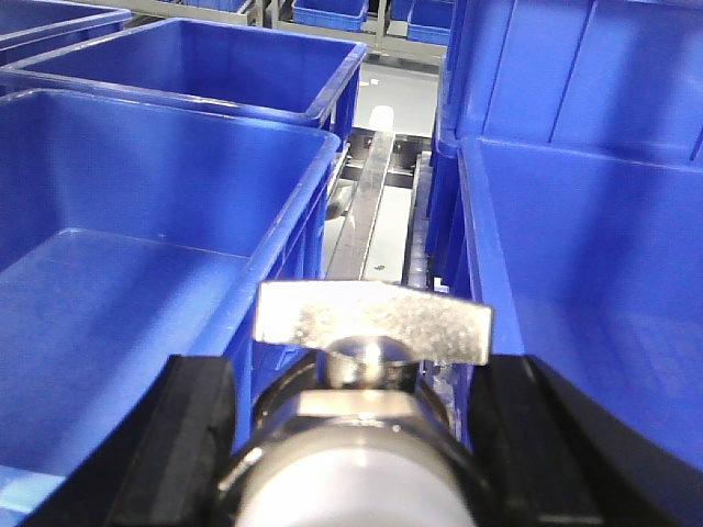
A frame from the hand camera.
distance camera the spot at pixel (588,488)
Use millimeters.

approx. 76 millimeters

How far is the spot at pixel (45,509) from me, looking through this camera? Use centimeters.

approx. 7.0 centimeters

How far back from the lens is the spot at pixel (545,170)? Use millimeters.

approx. 538 millimeters

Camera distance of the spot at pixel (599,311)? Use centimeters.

approx. 58.2 centimeters

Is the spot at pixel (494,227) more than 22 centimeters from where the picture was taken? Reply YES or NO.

YES

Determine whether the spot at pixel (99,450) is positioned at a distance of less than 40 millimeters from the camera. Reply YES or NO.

NO

